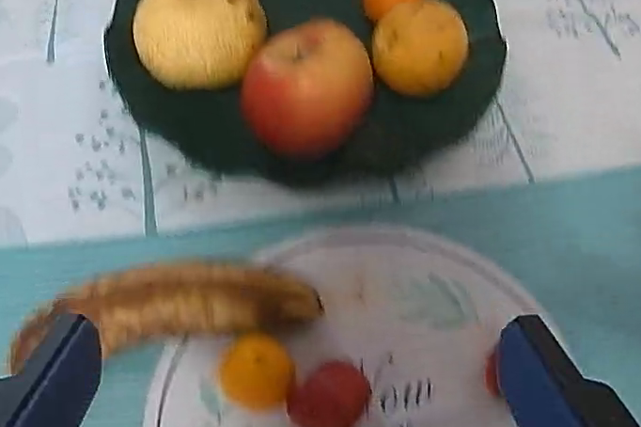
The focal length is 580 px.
> Which way should the camera turn, right or left, for the pear to still be visible after whatever is at the centre of the current view has left the frame?
left
> Rotate the picture so its right edge becomes the top. Is the brown banana now above or below the apple?
below
> Listing them left to right as the camera sees them, which should I name first, the kumquat or the yellow fruit at <419, 47>?
the kumquat
> If the apple shifted slightly right in the frame, would the horizontal distance between the apple and the yellow fruit at <419, 47> shrink?
yes
